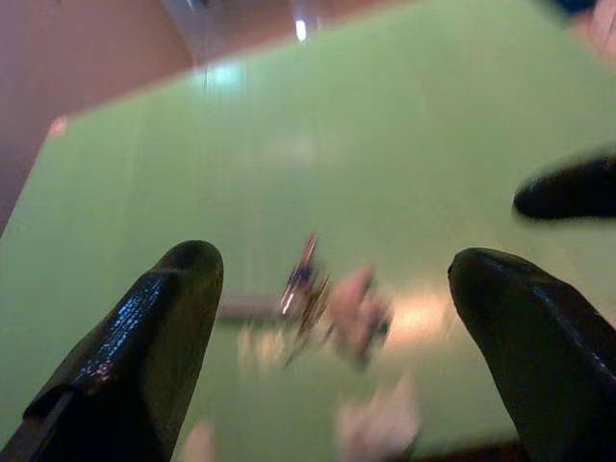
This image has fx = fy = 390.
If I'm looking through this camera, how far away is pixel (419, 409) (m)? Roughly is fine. 0.23 meters
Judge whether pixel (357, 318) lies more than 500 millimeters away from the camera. No
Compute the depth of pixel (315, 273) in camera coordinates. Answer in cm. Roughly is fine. 30 centimeters
